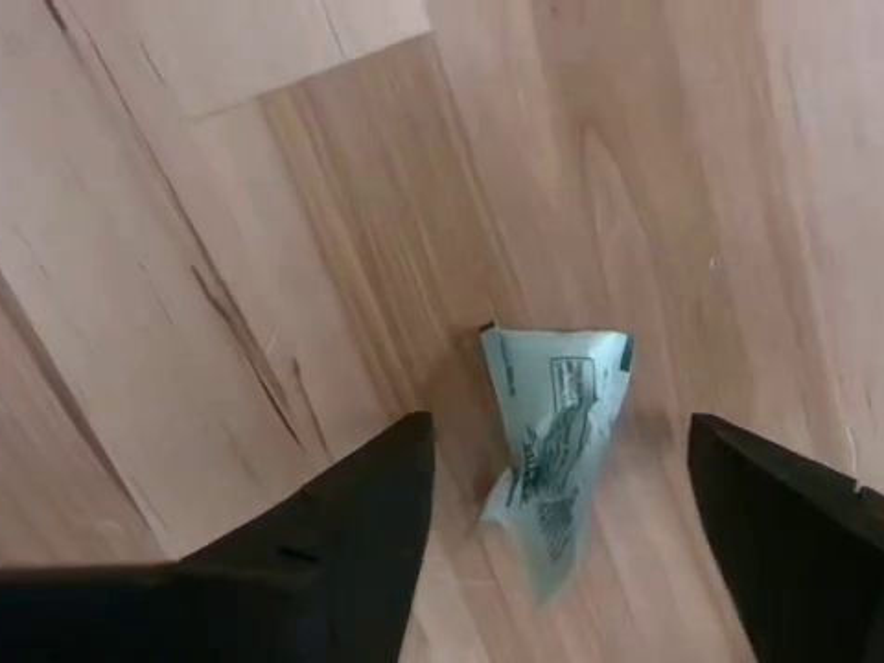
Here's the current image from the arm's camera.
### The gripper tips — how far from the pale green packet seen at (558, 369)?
1.3 centimeters

